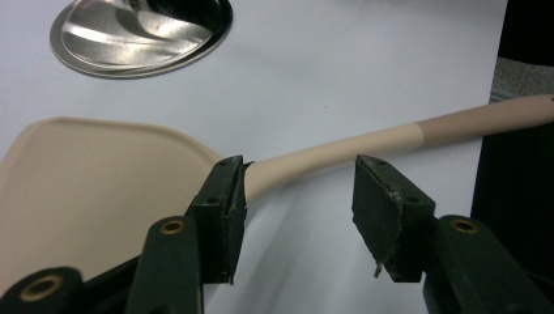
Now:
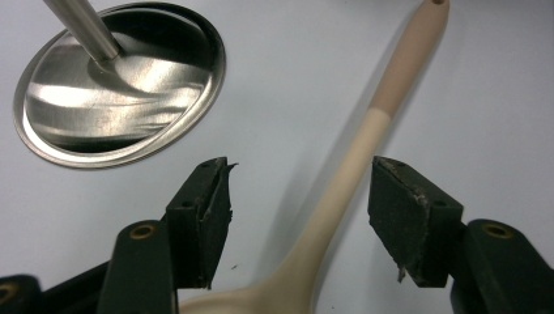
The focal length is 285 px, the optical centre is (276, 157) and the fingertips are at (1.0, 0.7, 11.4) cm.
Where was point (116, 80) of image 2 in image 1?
[138, 26]
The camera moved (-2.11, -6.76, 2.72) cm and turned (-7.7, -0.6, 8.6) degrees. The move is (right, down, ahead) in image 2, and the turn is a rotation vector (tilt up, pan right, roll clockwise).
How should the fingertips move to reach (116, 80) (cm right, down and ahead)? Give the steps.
In image 1: (138, 26)
Lens distortion: small
Without the rotation = (138, 26) rotated by (7.7, 0.6, -8.6) degrees = (110, 2)
Disparity in y = 2 - 80 = -78 px
Pixels from centre = 2 - 157 = -155 px
Depth = (focal length * move down - pixels from centre * move ahead) / disparity = (285 * (-6.76) - (-155) * 2.72) / (-78) = (-1926.6 - (-421.6)) / (-78) = -1505 / (-78) = 19.3 cm
Right of the camera = (x - centre x) * depth / focal length = (116 - 276) * 19.3 / 285 = -10.8 cm
Down from the camera = (y - centre y) * depth / focal length = (80 - 157) * 19.3 / 285 = -5.2 cm
Offset = (right, down, depth) - fingertips = (-10.8, -5.2, 19.3) - (1.0, 0.7, 11.4) = (-11.8, -5.9, 7.9) cm
Between the fingers? no
